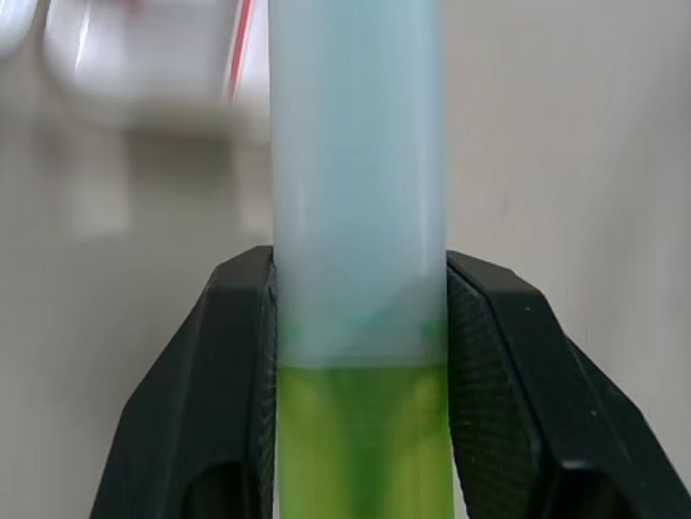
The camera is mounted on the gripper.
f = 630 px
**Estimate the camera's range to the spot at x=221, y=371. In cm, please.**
6.8 cm

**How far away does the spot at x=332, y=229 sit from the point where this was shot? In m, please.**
0.088 m

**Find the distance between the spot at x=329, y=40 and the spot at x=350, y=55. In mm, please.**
4 mm

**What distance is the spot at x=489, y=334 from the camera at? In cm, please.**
7.4 cm

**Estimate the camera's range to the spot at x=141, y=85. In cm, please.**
15.2 cm

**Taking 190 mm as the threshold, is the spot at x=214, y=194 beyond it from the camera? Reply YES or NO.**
NO

